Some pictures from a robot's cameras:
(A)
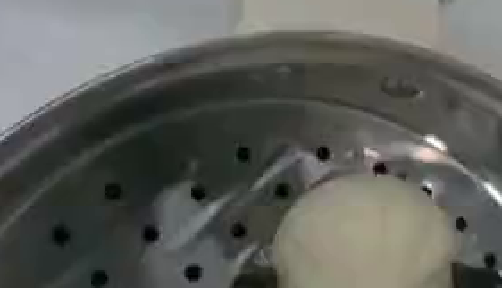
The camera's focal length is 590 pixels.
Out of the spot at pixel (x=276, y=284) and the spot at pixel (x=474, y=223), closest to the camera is the spot at pixel (x=276, y=284).
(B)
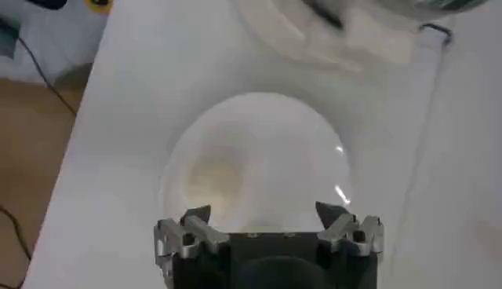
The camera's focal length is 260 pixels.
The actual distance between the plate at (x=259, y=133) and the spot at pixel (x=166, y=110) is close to 14 cm.
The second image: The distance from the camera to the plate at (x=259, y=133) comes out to 40 cm.
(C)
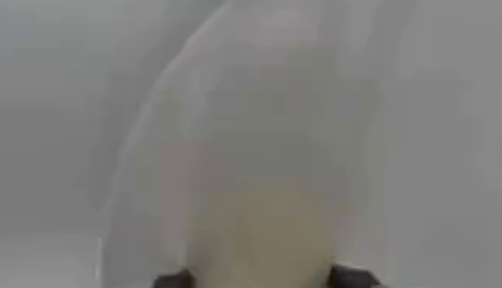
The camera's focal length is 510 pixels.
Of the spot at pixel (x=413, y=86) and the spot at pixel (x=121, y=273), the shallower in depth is the spot at pixel (x=121, y=273).
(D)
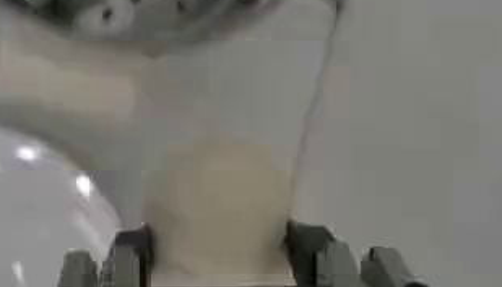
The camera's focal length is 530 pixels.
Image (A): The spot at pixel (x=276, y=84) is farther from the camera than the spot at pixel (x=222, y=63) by 5 cm.
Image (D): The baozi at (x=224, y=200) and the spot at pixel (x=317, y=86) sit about 44 cm from each other.
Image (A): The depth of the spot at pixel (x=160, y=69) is 18 cm.
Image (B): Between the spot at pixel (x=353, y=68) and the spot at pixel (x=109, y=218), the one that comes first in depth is the spot at pixel (x=109, y=218).
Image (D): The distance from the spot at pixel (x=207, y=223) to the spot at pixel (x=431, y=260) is 59 cm.
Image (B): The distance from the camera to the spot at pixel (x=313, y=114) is 41 cm.
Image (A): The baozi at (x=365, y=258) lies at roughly 17 cm from the camera.
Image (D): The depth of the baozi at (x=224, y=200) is 18 cm.
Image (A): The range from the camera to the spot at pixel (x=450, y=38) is 43 cm.
